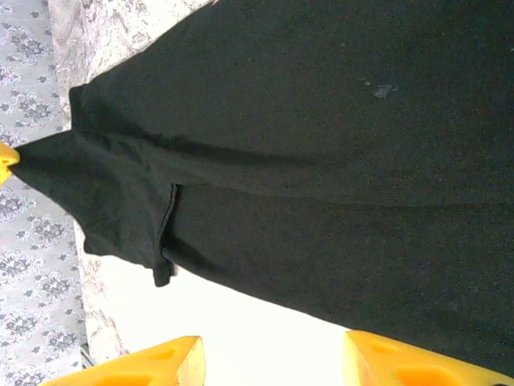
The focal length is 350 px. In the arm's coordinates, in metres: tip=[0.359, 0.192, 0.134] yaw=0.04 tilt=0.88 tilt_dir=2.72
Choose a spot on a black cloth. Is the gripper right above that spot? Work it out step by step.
Black cloth: at (341, 159)
Spot straight below the gripper: (446, 270)
Gap right in the image ≈ -0.061 m
Gap up in the image ≈ 0.057 m
Image right, in the arm's axes = (cos(yaw), sin(yaw)) = (cos(0.04), sin(0.04)) = (0.999, 0.040)
Image up, in the arm's axes = (-sin(yaw), cos(yaw)) = (-0.040, 0.999)
Move = gap right × image right + gap up × image up = -0.061 × (0.999, 0.040) + 0.057 × (-0.040, 0.999) = (-0.063, 0.055) m
New position = tip + move = (0.359, 0.192) + (-0.063, 0.055) = (0.296, 0.247) m
Length of the move = √((-0.063)² + 0.055²) = 0.084 m
Lined up (within 0.02 m)? 0.084 ≥ 0.02, so no
